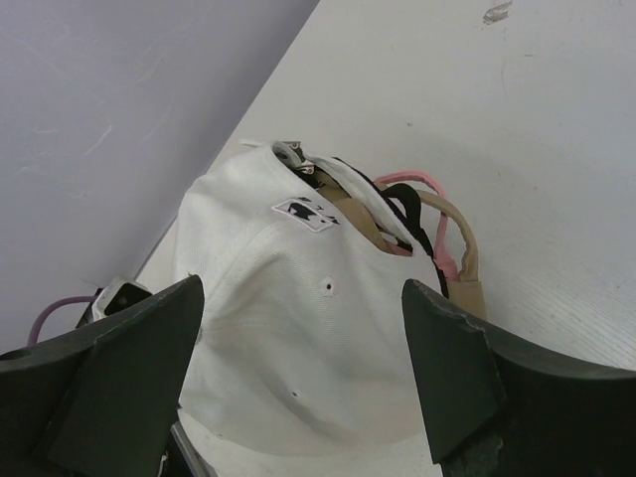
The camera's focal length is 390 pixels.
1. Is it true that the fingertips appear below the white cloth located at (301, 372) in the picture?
no
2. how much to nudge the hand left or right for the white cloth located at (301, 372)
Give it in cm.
0.2 cm left
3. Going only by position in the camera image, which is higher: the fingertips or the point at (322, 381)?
the fingertips
